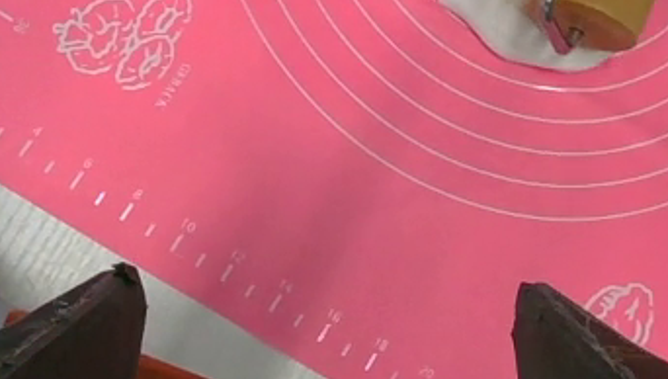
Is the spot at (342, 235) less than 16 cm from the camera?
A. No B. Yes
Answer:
A.
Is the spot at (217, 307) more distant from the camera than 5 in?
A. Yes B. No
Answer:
A.
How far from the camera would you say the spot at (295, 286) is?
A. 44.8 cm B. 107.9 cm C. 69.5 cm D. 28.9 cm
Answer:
D.
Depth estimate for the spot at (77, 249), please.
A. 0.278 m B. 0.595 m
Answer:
A.
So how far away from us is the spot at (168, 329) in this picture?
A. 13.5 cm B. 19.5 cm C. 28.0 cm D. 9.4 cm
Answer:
C.
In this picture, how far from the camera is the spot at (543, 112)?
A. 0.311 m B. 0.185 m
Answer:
A.
